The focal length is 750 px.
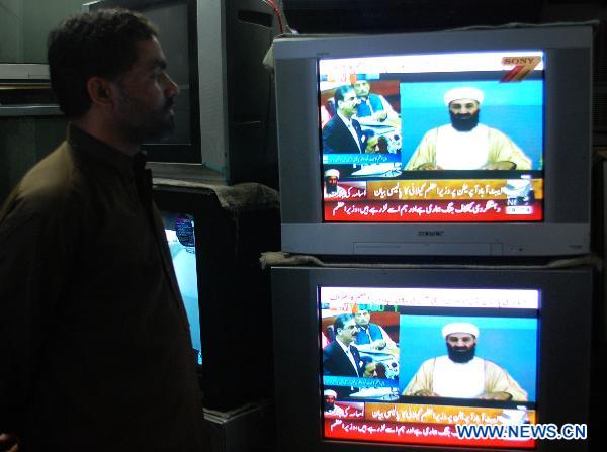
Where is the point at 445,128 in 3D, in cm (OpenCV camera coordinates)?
(34, -23, 177)

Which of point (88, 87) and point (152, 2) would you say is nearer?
point (88, 87)

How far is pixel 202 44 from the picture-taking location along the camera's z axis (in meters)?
2.00

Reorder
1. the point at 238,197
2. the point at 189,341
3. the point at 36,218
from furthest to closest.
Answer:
the point at 238,197 → the point at 189,341 → the point at 36,218

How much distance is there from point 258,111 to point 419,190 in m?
0.56

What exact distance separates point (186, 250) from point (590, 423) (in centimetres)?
126

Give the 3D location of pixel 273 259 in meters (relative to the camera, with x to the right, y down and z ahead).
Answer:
(-0.08, 0.09, 1.94)

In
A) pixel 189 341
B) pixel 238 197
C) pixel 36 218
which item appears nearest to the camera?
pixel 36 218

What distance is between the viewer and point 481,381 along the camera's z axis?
1811 mm

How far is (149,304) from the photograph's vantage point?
1.47 meters

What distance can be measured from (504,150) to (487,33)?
0.90 feet

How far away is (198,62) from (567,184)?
1.00m

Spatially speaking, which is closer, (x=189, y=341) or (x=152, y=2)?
(x=189, y=341)

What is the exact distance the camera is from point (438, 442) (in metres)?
1.85

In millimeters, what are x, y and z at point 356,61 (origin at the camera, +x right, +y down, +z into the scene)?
(128, -398, 1800)

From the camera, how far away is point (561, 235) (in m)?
1.78

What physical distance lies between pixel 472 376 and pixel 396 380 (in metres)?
0.19

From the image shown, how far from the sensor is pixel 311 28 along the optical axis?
1948mm

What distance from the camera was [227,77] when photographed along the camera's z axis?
1.98 m

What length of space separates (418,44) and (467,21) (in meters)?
0.20

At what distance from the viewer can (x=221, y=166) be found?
2020 mm

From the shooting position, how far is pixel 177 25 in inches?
81.8

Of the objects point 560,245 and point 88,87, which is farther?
point 560,245
